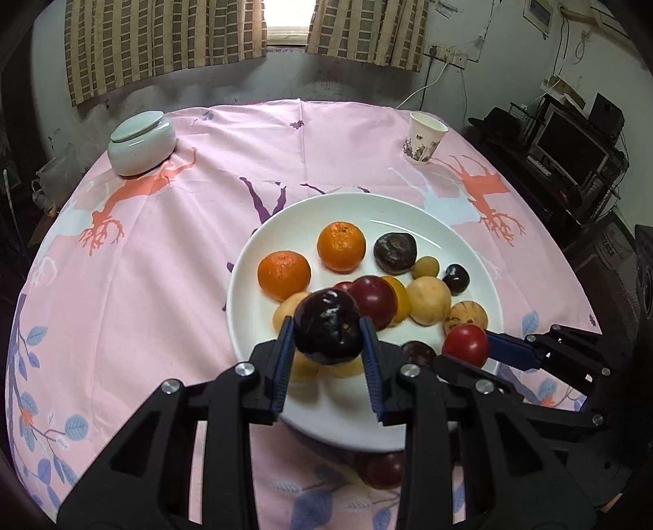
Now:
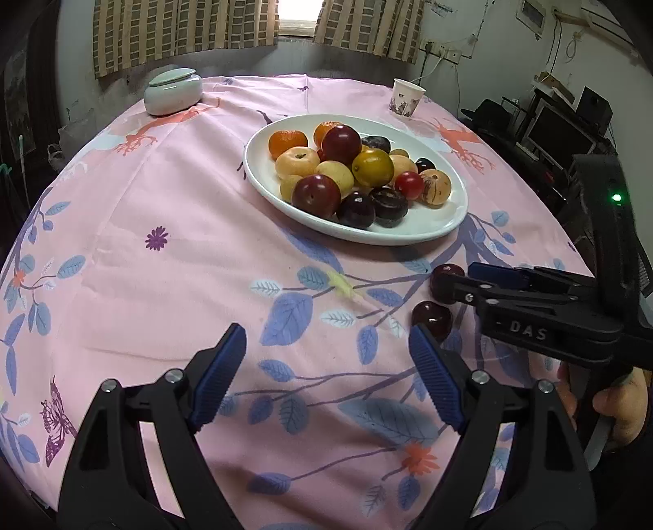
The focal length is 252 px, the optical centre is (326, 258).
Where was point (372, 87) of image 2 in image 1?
[377, 112]
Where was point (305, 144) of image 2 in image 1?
[308, 279]
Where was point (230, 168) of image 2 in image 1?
[213, 302]
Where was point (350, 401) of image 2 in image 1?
out of view
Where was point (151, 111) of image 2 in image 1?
[119, 171]
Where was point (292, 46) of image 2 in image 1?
[283, 57]
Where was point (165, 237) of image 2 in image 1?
hidden
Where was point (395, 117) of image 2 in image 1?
[411, 164]
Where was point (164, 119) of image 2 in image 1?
[133, 184]
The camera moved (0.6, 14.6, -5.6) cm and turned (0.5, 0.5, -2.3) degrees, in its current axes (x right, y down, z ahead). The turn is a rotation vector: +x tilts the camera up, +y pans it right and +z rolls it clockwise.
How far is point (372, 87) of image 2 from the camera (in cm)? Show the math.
Same point in image 1: (377, 112)
Lens distortion: too large to triangulate
Depth by eye: about 60.0 cm
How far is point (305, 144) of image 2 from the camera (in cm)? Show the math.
Same point in image 1: (308, 279)
Lens distortion: too large to triangulate
Depth by eye: about 26.7 cm
